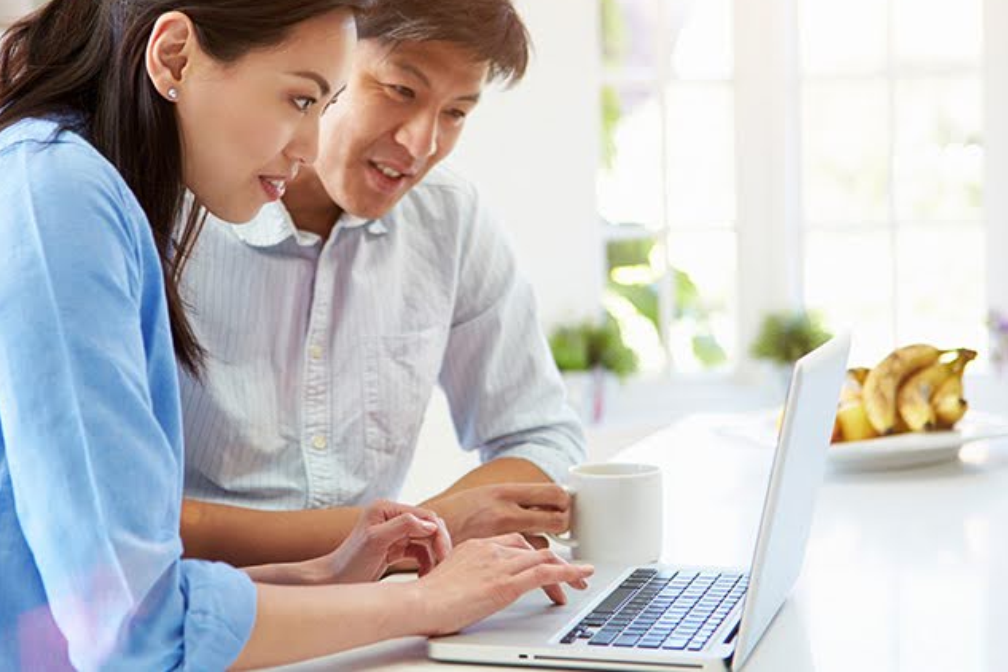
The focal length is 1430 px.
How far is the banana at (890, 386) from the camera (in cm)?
212.9
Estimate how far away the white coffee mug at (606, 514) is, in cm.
154.8
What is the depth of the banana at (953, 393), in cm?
214.5
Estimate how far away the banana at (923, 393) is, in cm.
213.7
